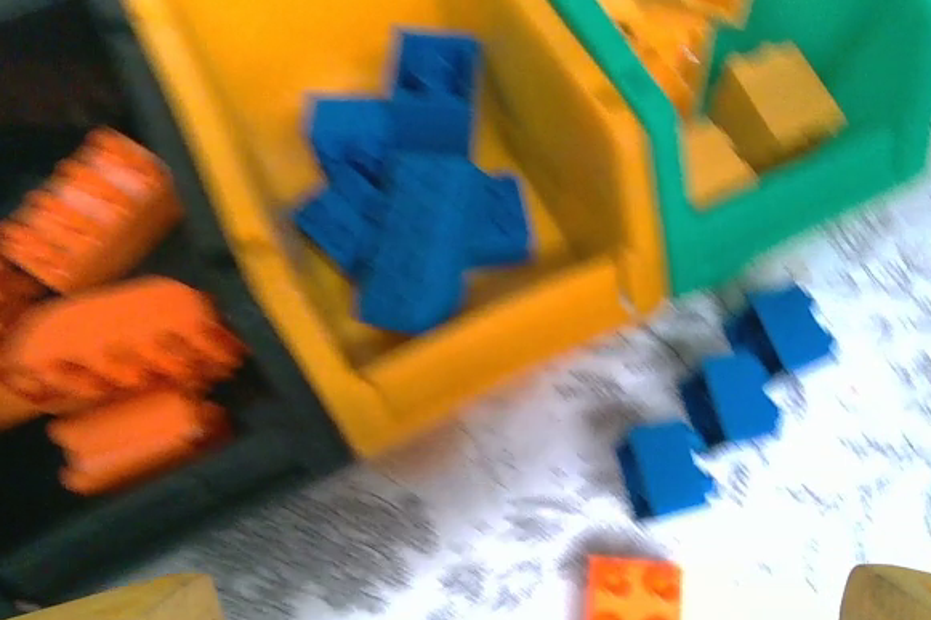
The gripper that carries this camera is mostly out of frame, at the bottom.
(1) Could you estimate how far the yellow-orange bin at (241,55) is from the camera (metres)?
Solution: 0.242
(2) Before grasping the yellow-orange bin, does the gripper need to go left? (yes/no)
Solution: Yes.
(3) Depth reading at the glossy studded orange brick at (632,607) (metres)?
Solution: 0.203
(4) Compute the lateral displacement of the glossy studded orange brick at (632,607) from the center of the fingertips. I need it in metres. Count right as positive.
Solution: +0.035
